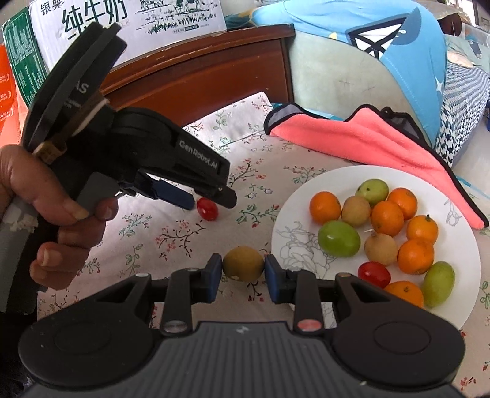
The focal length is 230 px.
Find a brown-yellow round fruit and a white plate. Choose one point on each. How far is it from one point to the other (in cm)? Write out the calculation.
Brown-yellow round fruit: pixel (242, 263), depth ≈ 12.9 cm
White plate: pixel (296, 249), depth ≈ 17.8 cm
Gap across the image ≈ 4.4 cm
Depth gap = 17.8 - 12.9 = 4.9 cm
Distance = √(gap across the image² + depth gap²) = √(4.4² + 4.9²) = 6.6 cm
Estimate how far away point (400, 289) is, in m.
0.113
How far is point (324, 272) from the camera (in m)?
0.164
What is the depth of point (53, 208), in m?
0.087
